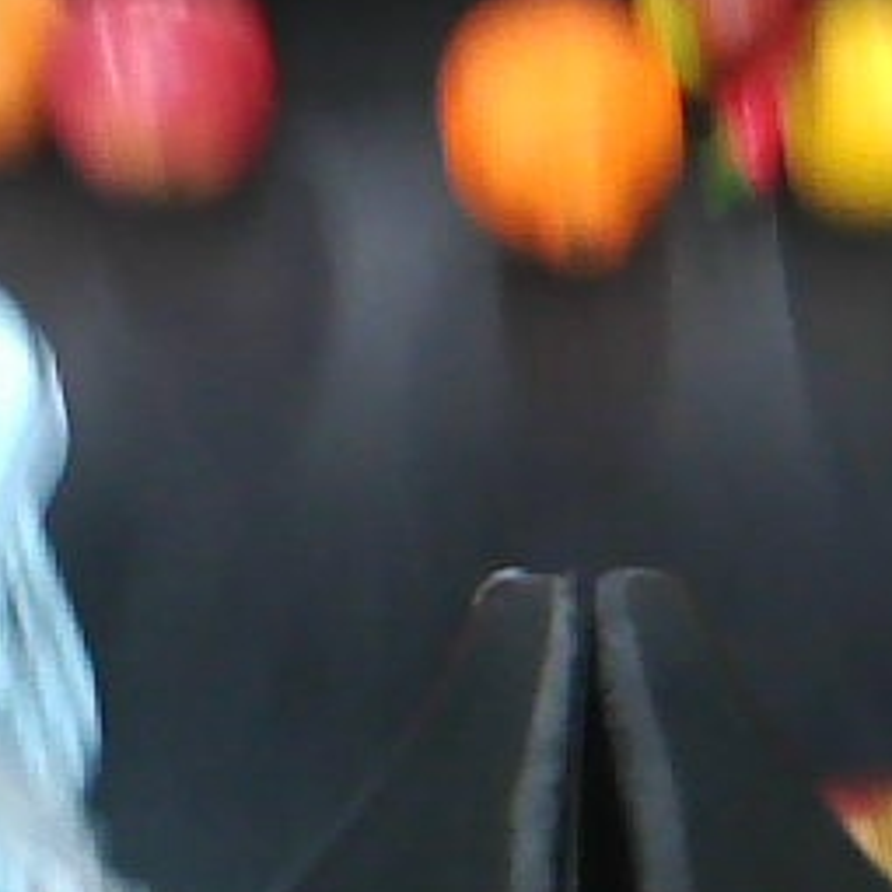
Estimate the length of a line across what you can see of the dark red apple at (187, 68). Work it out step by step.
Actual span ≈ 8.8 cm
Opposite edges: (50, 68), (274, 68)
Apparent span = 274 − 50 = 224 px
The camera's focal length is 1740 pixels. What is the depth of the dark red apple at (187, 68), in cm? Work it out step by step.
Distance from the camera = focal length × actual span ÷ apparent span = 1740 × 8.8 ÷ 224 = 68.4 cm
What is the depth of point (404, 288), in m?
0.680
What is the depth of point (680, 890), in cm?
8.0
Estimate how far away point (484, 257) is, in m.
0.691
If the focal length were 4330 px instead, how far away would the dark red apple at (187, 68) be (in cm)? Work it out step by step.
Distance from the camera = focal length × actual span ÷ apparent span = 4330 × 8.8 ÷ 224 = 170.1 cm
